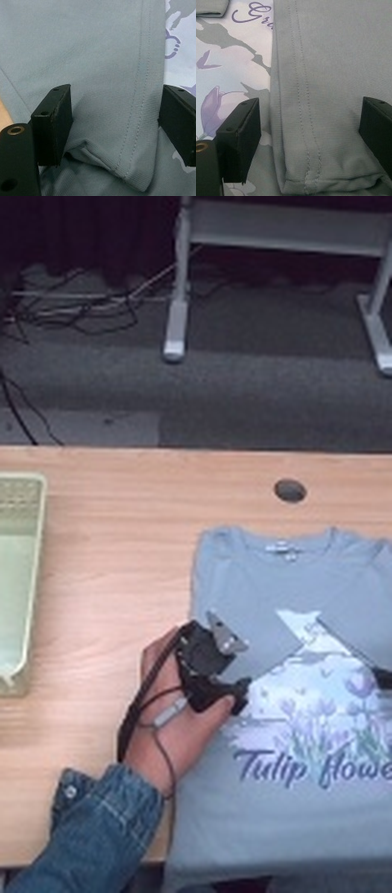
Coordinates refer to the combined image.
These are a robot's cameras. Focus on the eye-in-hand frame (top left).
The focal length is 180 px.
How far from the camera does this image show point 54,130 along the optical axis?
2.78 inches

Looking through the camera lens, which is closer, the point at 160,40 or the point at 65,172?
the point at 65,172

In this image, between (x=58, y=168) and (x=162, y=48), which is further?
(x=162, y=48)

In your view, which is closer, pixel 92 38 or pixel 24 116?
pixel 24 116

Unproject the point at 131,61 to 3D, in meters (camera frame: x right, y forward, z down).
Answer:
(0.020, 0.107, -0.022)

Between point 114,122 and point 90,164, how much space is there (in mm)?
24

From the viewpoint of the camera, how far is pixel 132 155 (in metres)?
0.085

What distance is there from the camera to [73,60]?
0.112m

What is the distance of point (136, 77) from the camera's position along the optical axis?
10.2 cm

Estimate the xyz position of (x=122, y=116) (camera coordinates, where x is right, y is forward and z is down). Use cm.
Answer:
(1.3, 9.5, 1.0)

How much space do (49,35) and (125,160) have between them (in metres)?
0.096

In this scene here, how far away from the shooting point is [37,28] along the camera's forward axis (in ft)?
0.420

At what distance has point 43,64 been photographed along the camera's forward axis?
0.112m

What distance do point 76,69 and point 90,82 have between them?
0.51 inches

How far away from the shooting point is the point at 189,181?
3.19 inches

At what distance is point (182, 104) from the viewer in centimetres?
7.6

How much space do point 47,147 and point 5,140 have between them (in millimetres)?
17
